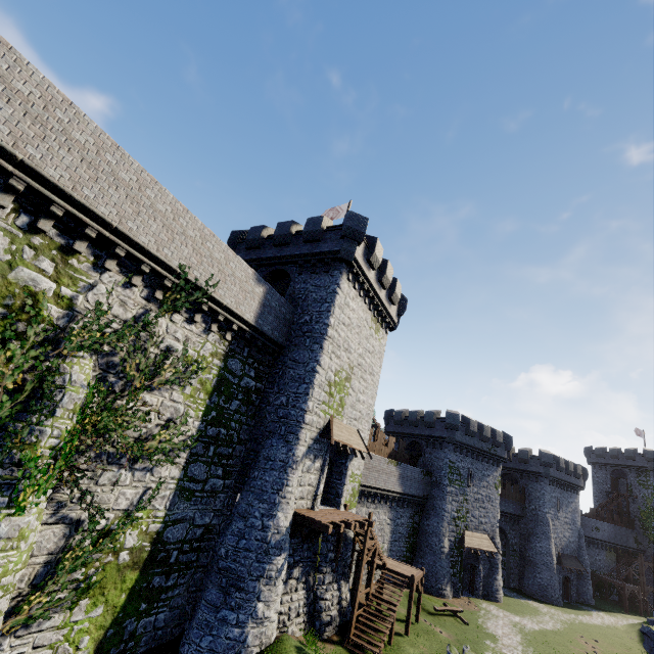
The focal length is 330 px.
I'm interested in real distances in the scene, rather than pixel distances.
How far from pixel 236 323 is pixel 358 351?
367 inches

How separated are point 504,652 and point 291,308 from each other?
27692 mm

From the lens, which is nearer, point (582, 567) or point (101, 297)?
point (101, 297)

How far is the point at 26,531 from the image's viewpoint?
880cm

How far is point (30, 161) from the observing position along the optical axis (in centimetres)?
902

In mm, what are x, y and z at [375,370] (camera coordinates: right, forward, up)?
(3753, 25281, -3358)

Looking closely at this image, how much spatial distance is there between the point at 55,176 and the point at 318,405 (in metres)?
14.2

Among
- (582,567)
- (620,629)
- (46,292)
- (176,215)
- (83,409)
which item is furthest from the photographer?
(582,567)

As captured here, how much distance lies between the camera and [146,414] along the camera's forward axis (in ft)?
39.9

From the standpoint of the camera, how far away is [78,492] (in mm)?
10672

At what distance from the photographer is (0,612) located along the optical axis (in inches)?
336

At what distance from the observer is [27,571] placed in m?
9.59

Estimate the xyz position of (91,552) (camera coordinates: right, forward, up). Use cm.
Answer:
(-775, 1077, -742)

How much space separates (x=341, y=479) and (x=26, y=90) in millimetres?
22071

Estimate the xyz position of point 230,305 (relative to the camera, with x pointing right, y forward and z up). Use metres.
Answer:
(-4.58, 15.51, 1.04)

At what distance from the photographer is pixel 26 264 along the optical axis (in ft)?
30.8

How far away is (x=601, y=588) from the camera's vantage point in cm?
4803

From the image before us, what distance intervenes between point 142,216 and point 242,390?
30.5ft

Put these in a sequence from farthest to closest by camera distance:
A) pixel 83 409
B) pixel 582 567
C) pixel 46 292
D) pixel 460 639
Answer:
pixel 582 567 → pixel 460 639 → pixel 83 409 → pixel 46 292

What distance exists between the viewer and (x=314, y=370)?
58.3 ft

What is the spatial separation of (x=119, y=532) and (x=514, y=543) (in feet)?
164

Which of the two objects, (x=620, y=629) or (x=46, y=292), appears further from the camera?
(x=620, y=629)

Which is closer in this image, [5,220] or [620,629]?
[5,220]
